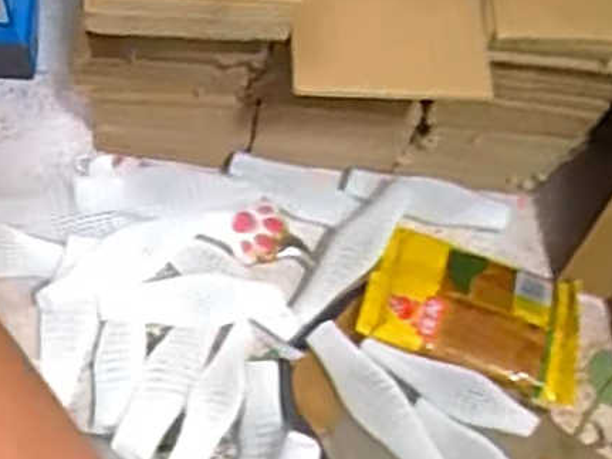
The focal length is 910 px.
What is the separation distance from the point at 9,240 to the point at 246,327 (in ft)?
0.436

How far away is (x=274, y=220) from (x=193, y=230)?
4.5cm

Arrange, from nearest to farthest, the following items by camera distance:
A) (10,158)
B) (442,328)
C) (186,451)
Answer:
(186,451) → (442,328) → (10,158)

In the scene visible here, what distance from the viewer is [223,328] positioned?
451 mm

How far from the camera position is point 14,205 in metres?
0.485

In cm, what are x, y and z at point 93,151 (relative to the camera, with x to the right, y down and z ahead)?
(-11.9, -4.3, 50.5)

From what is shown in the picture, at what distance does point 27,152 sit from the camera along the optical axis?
507 millimetres

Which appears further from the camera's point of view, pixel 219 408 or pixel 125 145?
pixel 125 145

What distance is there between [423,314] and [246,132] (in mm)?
132

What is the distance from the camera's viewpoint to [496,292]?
1.563 ft

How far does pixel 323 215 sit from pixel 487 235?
9.3cm

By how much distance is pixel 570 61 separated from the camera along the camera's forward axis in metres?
0.403

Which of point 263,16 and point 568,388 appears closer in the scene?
point 263,16

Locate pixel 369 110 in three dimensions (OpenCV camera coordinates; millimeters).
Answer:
(31, -58, 449)

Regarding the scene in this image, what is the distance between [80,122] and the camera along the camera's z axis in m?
0.519

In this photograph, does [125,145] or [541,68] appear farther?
[125,145]

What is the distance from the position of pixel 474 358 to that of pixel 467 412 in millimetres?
28

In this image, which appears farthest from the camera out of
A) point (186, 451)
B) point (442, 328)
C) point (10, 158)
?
point (10, 158)

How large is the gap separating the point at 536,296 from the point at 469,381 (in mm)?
71

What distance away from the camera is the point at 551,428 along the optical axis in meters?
0.464

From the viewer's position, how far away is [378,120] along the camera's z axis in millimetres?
461

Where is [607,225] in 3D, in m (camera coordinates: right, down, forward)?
(0.150, -0.002, 0.460)

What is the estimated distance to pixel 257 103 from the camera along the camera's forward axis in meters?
0.452
